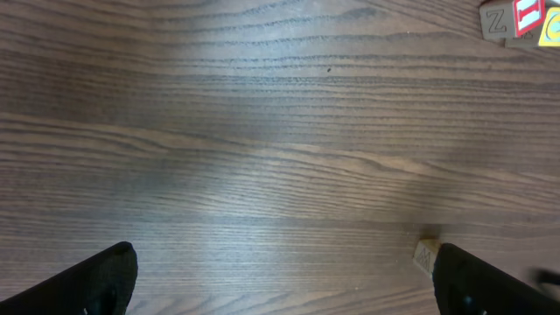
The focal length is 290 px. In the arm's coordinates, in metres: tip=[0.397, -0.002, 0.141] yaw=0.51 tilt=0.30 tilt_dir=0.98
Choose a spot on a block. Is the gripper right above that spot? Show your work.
Block: pixel (429, 245)
Where the gripper would land: (232, 143)
Gap right in the image ≈ 0.212 m
Gap up in the image ≈ -0.130 m
Image right, in the arm's axes = (cos(yaw), sin(yaw)) = (cos(0.51), sin(0.51)) = (0.873, 0.488)
Image up, in the arm's axes = (-sin(yaw), cos(yaw)) = (-0.488, 0.873)
Move = gap right × image right + gap up × image up = 0.212 × (0.873, 0.488) + (-0.130) × (-0.488, 0.873) = (0.249, -0.010) m
Target = tip + move = (0.397, -0.002) + (0.249, -0.010) = (0.646, -0.012) m
Length of the move = √(0.249² + (-0.010)²) = 0.249 m
Lined up (within 0.02 m)? 0.249 ≥ 0.02, so no
